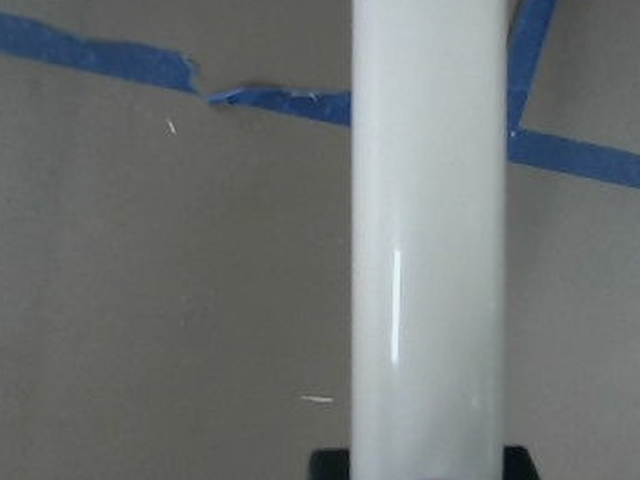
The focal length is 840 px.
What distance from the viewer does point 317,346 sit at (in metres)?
0.252

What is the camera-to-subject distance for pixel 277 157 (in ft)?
0.746

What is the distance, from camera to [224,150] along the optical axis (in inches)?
8.88

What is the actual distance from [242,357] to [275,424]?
26 millimetres

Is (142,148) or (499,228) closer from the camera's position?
(499,228)

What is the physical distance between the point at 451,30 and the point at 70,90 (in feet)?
0.404

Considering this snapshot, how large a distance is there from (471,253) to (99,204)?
12.9 centimetres

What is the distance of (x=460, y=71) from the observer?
128mm

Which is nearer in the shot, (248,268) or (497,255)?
(497,255)

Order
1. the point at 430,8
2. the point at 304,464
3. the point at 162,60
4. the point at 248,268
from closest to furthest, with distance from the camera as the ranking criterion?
the point at 430,8 < the point at 162,60 < the point at 248,268 < the point at 304,464

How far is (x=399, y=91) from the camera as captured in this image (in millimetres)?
127

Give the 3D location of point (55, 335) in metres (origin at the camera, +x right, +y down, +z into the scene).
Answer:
(-0.075, 0.027, 0.244)

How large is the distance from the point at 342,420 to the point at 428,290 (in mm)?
141

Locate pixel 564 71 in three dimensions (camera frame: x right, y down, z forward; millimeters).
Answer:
(66, -46, 223)

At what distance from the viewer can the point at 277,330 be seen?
0.816ft

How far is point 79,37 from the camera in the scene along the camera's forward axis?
0.211 m

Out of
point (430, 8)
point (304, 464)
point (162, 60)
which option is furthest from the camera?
point (304, 464)

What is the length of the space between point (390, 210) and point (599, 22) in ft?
0.396

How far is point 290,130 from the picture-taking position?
225 millimetres

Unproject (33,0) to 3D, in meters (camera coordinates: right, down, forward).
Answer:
(-0.070, -0.059, 0.207)

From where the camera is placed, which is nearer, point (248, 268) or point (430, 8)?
point (430, 8)

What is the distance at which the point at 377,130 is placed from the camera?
0.423 ft

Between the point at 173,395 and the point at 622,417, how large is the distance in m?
0.142
